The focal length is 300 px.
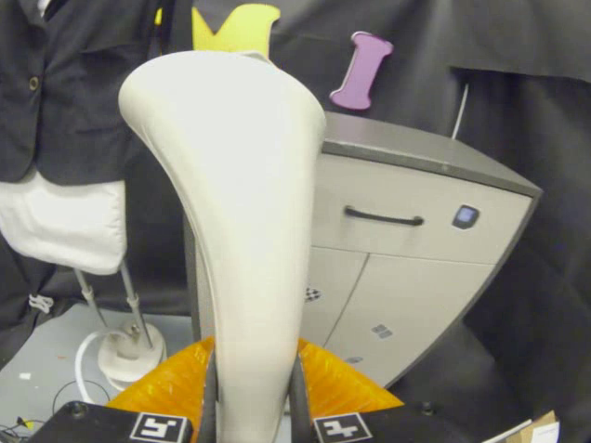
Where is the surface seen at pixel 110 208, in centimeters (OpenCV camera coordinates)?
(-28.4, -2.3, 39.8)

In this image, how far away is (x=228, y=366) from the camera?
0.104m

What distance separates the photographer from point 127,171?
15.66 inches

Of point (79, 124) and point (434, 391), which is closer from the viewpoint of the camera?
point (79, 124)

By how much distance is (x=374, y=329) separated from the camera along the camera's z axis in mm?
530

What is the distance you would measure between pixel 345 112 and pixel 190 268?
27.38 inches

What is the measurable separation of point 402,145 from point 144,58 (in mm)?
403

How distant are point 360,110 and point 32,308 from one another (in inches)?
70.24

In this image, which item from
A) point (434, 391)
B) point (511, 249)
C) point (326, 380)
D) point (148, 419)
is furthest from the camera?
point (434, 391)

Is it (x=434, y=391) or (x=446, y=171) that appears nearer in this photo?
(x=446, y=171)

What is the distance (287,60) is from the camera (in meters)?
0.731

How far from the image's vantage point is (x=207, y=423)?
0.068 metres

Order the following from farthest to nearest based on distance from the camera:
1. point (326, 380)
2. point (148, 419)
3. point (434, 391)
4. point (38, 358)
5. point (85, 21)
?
point (38, 358), point (434, 391), point (85, 21), point (326, 380), point (148, 419)

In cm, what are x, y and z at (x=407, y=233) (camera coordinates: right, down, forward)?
(16.2, 2.0, 41.1)

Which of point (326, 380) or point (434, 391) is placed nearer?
point (326, 380)

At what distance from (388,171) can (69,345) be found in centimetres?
144.2

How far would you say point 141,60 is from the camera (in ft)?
1.075

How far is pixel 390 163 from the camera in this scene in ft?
1.160

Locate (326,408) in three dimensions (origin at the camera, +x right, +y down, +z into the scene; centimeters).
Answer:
(1.3, 7.1, 8.1)

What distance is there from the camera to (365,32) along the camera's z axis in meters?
0.705

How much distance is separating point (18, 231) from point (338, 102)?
0.908 meters

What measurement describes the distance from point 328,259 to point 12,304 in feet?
4.987

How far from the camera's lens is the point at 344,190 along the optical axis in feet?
1.234
